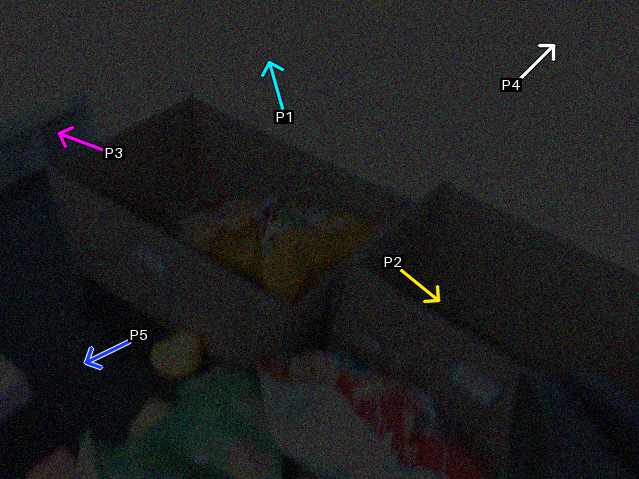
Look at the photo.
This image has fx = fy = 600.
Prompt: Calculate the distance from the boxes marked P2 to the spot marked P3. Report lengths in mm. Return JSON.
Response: {"estimate_mm": 675}

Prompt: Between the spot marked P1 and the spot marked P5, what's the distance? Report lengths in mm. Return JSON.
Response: {"estimate_mm": 368}

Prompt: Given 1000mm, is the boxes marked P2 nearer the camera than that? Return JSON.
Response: {"estimate": true}

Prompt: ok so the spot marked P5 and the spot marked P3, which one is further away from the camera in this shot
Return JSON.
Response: {"estimate": "spot marked P3"}

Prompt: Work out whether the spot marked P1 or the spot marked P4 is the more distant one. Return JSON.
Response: {"estimate": "spot marked P1"}

